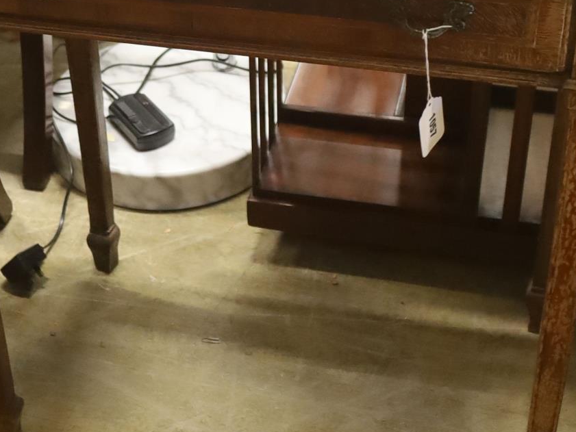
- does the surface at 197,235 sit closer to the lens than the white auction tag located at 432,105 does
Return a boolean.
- False
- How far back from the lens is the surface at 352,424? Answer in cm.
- It's about 175.8 centimeters away.
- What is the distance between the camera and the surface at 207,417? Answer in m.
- Depth: 1.771 meters.
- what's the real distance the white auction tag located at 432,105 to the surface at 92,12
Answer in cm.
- 29.9 centimeters or so.
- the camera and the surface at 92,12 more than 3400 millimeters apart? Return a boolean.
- False
